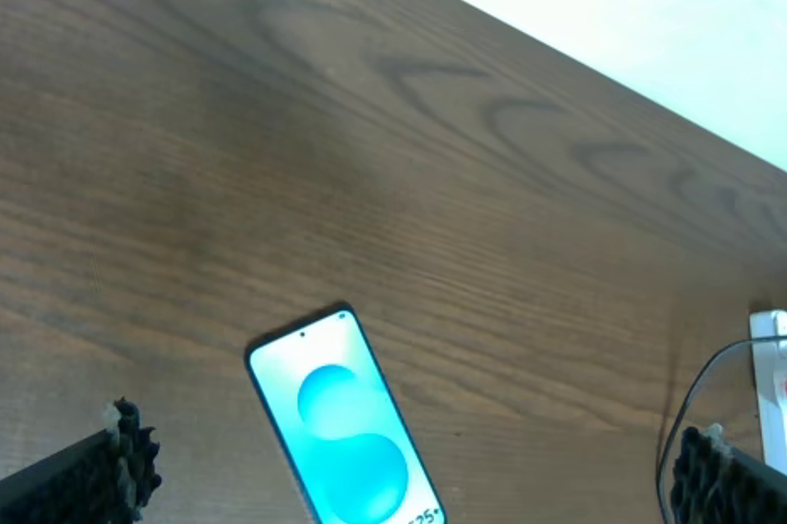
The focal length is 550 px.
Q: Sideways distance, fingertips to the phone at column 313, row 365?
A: It comes to 6 cm left.
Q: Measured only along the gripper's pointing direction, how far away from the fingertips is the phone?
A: Estimated 20 cm.
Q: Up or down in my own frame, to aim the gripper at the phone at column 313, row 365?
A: Move the gripper down.
